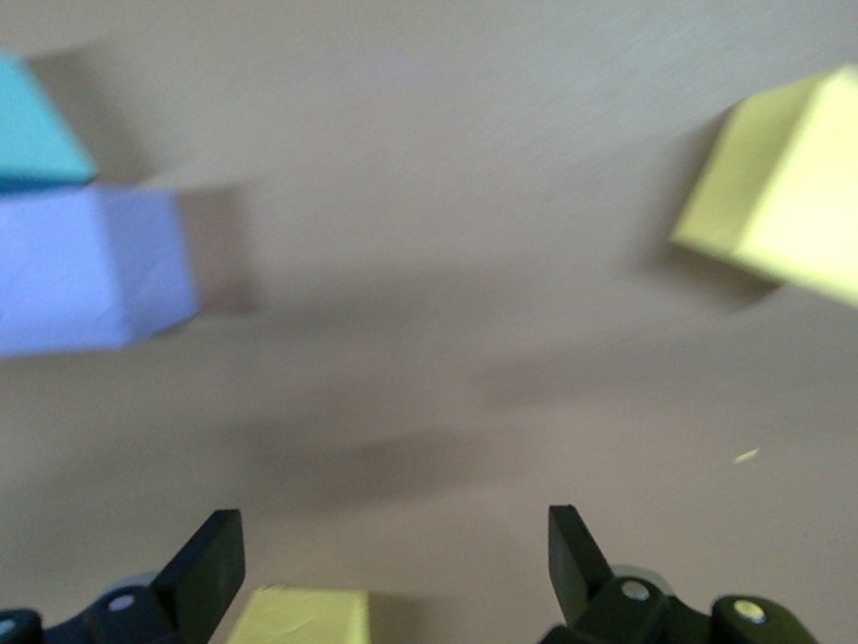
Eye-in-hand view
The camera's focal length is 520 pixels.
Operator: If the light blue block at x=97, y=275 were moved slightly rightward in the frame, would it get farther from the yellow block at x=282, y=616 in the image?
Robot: no
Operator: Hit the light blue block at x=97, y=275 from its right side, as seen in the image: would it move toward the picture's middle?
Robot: no
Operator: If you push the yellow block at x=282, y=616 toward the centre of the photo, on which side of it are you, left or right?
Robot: left
